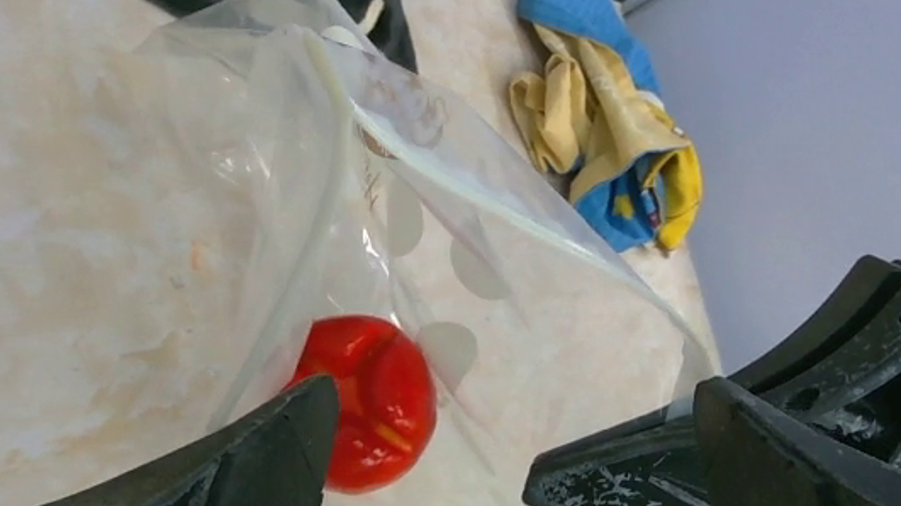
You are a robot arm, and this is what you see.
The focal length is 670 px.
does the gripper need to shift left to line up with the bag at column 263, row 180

Yep

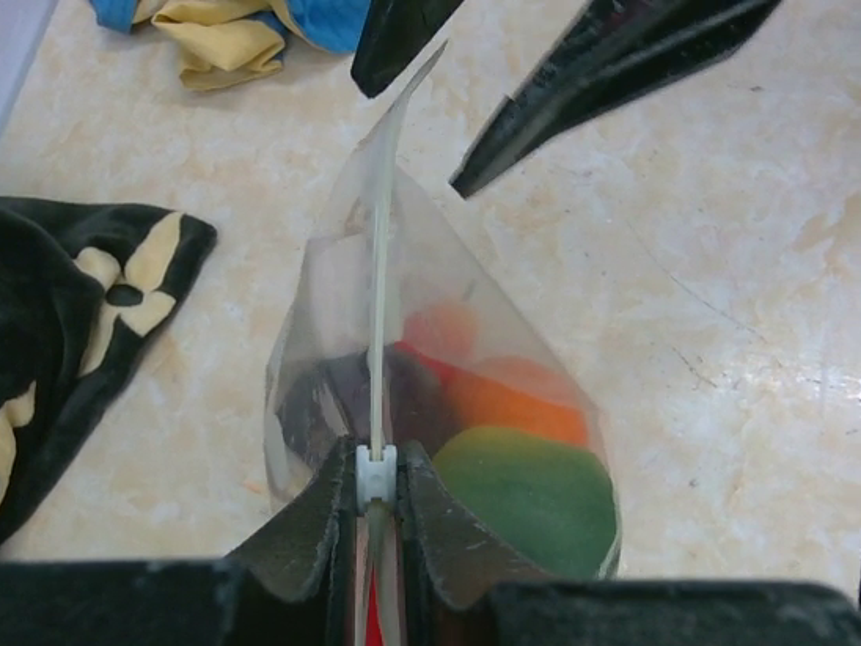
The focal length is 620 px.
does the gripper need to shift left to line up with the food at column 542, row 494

Nope

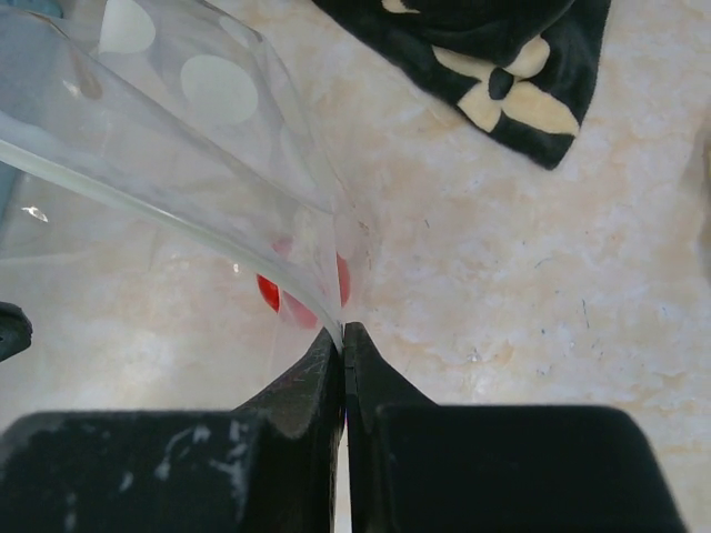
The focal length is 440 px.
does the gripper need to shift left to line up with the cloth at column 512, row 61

Nope

